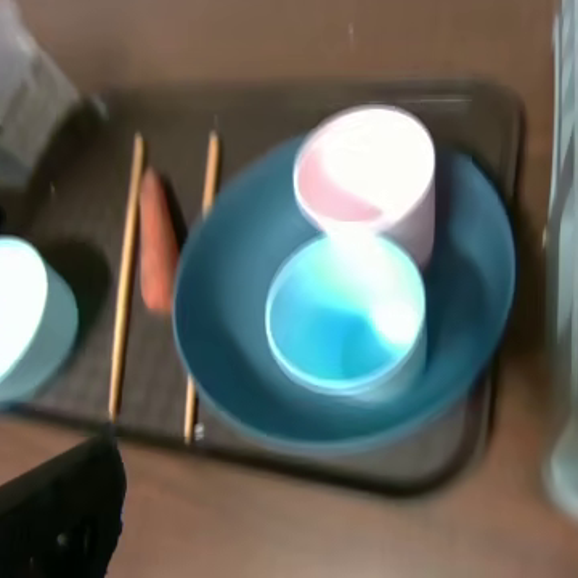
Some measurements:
- How far do I shift left or right to line up with the brown tray at column 68, row 219?
- left: 0.250 meters
- is the round blue plate at column 252, row 232 on the gripper's right side
- nope
- From the fingertips, how far forward (along the gripper axis) is the brown tray at column 68, row 219?
- about 0.344 meters
